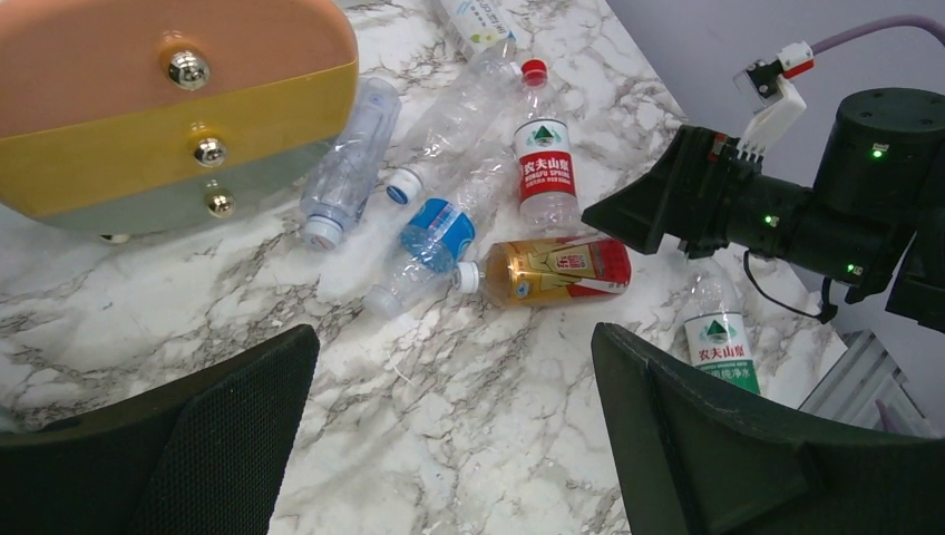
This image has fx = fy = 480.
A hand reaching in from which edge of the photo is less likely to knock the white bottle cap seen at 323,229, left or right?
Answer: right
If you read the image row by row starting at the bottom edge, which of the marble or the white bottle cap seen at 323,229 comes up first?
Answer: the marble
